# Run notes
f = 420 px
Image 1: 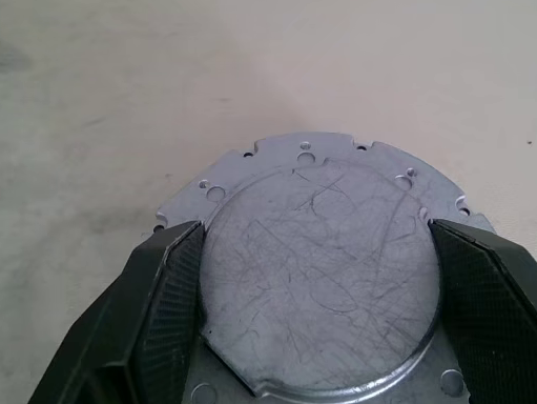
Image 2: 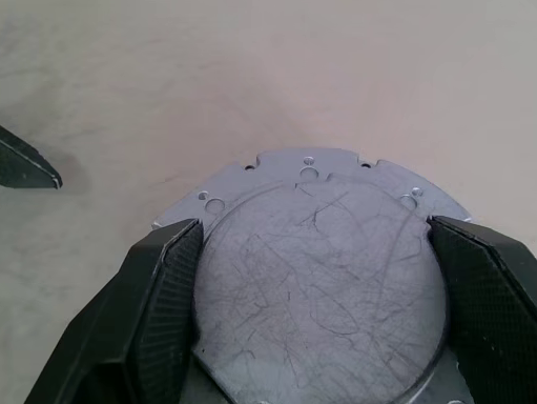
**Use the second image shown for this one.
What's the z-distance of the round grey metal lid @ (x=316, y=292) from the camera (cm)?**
8.9 cm from the camera.

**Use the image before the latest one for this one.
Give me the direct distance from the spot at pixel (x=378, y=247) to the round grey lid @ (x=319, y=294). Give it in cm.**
1.8 cm or so.

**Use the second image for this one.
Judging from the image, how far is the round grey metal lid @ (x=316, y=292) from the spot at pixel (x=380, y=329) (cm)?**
approx 1.5 cm

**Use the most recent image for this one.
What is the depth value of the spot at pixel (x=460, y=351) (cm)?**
Close to 8.1 cm.

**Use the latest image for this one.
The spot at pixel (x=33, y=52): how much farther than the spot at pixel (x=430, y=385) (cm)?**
Roughly 19.3 cm.

